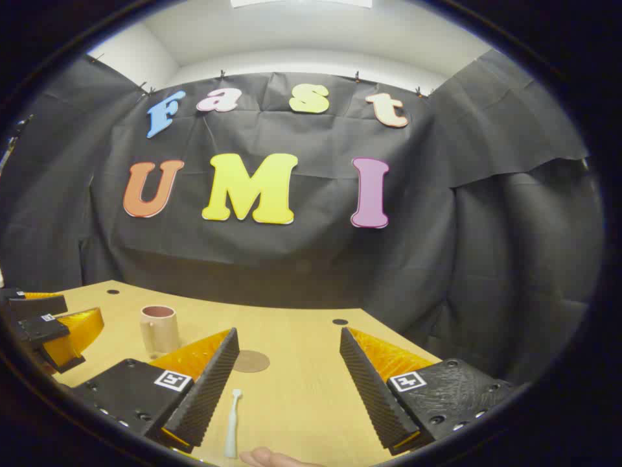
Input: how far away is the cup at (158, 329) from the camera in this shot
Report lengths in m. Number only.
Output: 0.275
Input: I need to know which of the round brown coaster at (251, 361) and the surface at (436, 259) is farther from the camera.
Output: surface at (436, 259)
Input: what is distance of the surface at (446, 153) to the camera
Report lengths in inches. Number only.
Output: 29.6
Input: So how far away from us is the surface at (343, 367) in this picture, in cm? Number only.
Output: 34.5
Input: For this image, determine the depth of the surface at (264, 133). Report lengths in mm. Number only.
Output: 805
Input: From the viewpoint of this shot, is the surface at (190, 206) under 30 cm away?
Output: No
